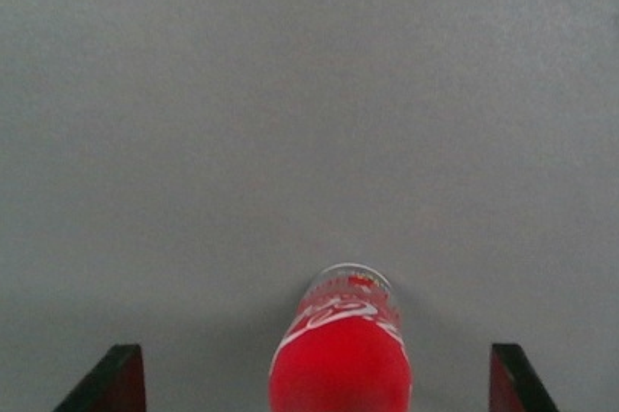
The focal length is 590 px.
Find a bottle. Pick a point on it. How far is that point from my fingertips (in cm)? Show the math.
Where the fingertips would meet: pixel (311, 355), depth ≈ 15.5 cm
Bottle: pixel (341, 376), depth ≈ 18.8 cm
Forward = object depth − fingertip depth = 18.8 − 15.5 = 3.3 cm
Right of the fingertips ≈ 0.8 cm
Down from the fingertips ≈ 1.8 cm
Total distance = √(forward² + right² + down²) = √(3.3² + 0.8² + 1.8²) = 3.8 cm
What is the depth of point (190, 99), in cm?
32.9
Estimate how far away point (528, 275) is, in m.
0.32
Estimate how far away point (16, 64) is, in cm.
33.3
